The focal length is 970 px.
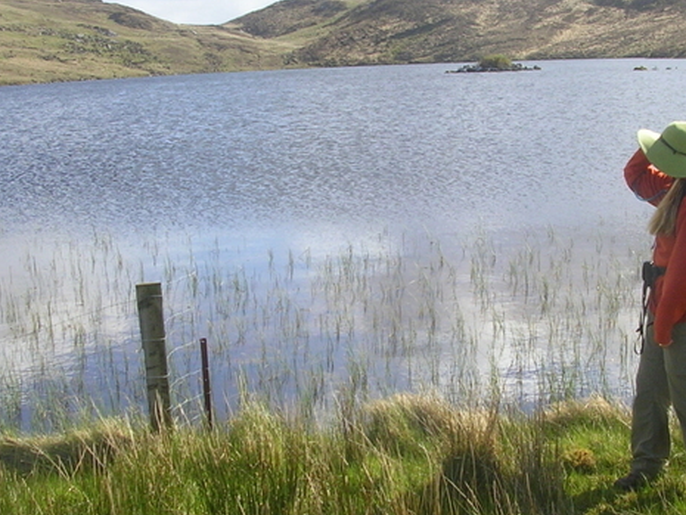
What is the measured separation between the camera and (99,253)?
17.0 metres

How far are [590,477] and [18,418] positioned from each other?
5.60 metres

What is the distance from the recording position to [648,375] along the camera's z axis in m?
6.17

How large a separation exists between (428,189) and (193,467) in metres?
16.6

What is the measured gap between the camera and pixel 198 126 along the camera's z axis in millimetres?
44105

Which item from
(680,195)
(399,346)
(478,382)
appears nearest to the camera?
(680,195)

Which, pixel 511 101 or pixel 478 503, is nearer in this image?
pixel 478 503

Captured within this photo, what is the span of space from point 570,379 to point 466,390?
3.45ft

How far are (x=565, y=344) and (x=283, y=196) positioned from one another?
1214cm

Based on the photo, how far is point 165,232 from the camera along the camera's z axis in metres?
18.5

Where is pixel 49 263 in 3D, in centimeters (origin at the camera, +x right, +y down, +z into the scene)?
(-484, 9, 1646)

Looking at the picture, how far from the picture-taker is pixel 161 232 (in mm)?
18519

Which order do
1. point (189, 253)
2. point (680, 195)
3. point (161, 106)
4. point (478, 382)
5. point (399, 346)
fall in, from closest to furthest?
point (680, 195) < point (478, 382) < point (399, 346) < point (189, 253) < point (161, 106)

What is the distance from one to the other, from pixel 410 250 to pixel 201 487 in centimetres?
1052

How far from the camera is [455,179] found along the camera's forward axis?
2340 cm

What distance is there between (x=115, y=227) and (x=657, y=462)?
14.7m

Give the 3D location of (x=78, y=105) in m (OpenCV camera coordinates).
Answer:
(-17.64, -10.20, 66.30)

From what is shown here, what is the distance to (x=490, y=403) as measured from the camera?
22.6ft

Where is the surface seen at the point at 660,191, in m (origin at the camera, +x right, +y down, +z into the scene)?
(2.05, -0.43, 6.17)

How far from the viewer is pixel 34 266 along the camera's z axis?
16.2 meters

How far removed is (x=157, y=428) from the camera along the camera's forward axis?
6979 mm

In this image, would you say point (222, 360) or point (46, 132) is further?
point (46, 132)
